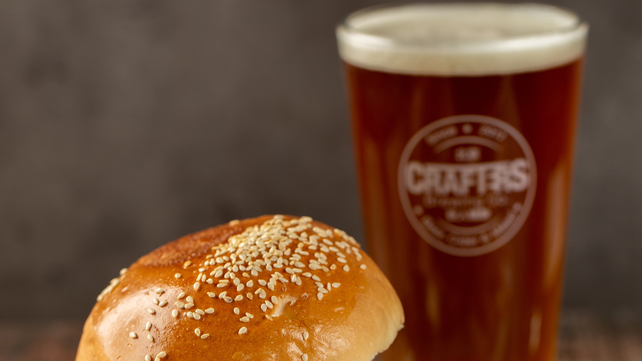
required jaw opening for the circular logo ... 5 cm
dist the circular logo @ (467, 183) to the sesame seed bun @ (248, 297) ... 10 cm
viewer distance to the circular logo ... 34 cm
